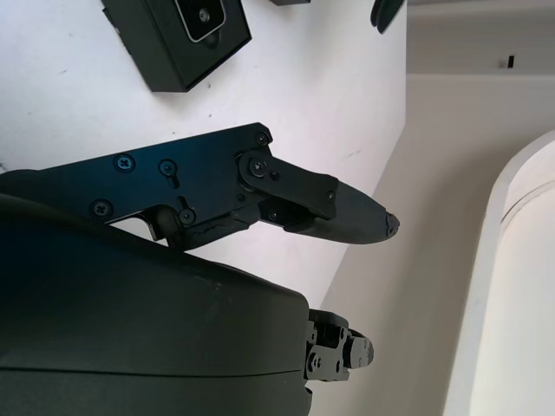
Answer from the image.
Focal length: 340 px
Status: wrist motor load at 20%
Work out how far the surface at x=371, y=302 is from the camera's viewpoint. Round it.
=> 30 inches.
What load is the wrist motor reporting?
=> 20%
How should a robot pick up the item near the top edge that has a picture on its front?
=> Grip it gently by its opposite sides.
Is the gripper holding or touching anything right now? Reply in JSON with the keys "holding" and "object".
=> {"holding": false, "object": null}
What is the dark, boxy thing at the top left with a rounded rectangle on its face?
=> It looks like a black box with a light-outlined picture of a device on it.
